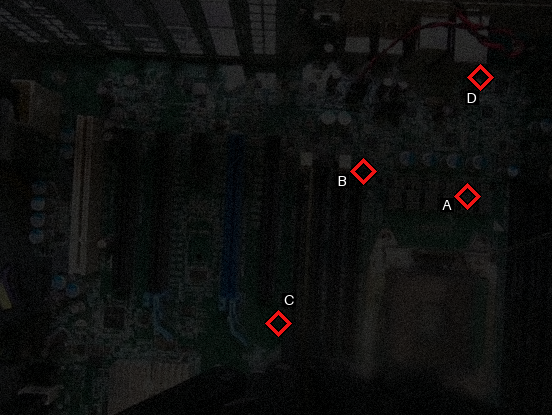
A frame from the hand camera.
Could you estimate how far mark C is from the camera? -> ~196 millimeters
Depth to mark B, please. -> ~182 millimeters
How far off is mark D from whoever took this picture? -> ~198 millimeters
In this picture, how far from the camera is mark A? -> ~191 millimeters
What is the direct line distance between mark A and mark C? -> ~130 millimeters
